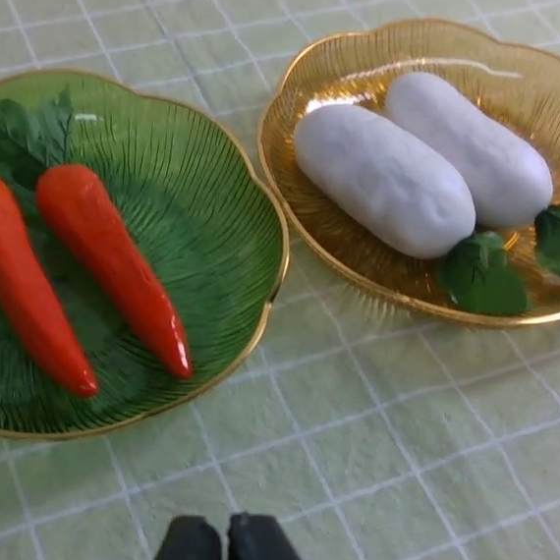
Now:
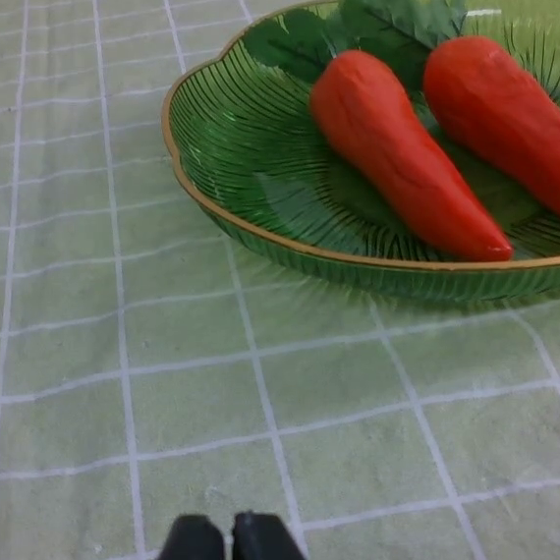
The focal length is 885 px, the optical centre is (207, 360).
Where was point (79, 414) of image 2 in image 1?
out of view
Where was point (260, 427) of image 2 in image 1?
out of view
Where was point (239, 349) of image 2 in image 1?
out of view
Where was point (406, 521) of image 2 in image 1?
out of view
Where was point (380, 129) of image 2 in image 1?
out of view
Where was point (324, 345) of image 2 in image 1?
out of view
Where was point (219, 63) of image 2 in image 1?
out of view
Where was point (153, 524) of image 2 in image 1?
out of view
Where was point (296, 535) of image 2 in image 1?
out of view
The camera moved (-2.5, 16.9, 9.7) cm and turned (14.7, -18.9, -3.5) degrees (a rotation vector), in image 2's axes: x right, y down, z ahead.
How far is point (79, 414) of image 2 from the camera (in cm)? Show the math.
Same point in image 1: out of view, so can't triangulate
Depth by eye ≈ 31.6 cm
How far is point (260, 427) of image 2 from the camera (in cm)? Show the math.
Same point in image 1: out of view, so can't triangulate
Depth by eye ≈ 30.0 cm
